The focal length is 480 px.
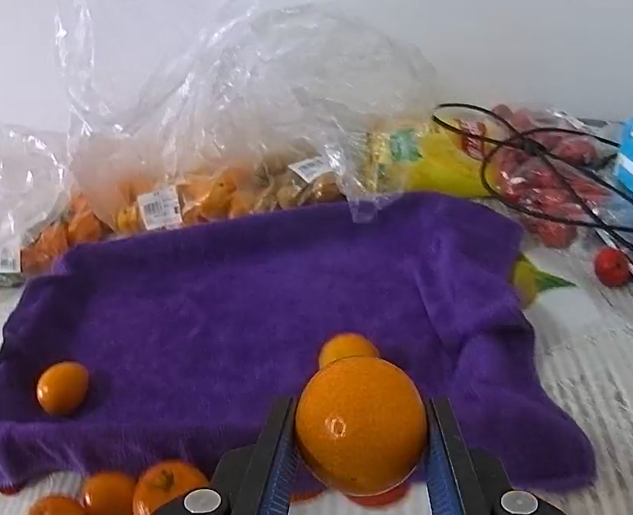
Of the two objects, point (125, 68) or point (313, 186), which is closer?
point (125, 68)

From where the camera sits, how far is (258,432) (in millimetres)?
209

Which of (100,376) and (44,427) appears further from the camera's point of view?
(100,376)

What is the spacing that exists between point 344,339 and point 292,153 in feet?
0.761

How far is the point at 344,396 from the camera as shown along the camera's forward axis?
0.101m

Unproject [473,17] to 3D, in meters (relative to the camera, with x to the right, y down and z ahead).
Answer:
(0.157, -0.254, 0.438)

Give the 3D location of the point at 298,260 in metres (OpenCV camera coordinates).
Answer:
(-0.014, 0.002, 0.376)

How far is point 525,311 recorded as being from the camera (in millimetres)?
283

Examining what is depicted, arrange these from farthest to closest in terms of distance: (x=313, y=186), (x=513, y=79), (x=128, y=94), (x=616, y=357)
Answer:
(x=513, y=79) > (x=313, y=186) > (x=128, y=94) > (x=616, y=357)

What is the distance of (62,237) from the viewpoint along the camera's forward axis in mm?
471

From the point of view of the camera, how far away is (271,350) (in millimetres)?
299

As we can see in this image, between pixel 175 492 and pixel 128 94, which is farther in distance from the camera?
pixel 128 94

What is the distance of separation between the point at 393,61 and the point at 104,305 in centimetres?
29.7

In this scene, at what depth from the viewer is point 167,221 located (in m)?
0.460

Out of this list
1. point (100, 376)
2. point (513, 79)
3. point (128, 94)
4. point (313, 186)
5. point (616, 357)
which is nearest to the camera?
point (616, 357)

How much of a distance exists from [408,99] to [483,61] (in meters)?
0.212

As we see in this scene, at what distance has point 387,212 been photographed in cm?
35.8

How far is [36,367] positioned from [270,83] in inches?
10.79

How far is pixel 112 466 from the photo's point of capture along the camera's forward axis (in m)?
0.227

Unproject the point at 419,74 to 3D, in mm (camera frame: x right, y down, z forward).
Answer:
(60, -112, 274)

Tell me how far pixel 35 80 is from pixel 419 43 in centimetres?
46.3

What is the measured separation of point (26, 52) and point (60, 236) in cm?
24.9

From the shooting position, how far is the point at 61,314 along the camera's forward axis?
35.8cm
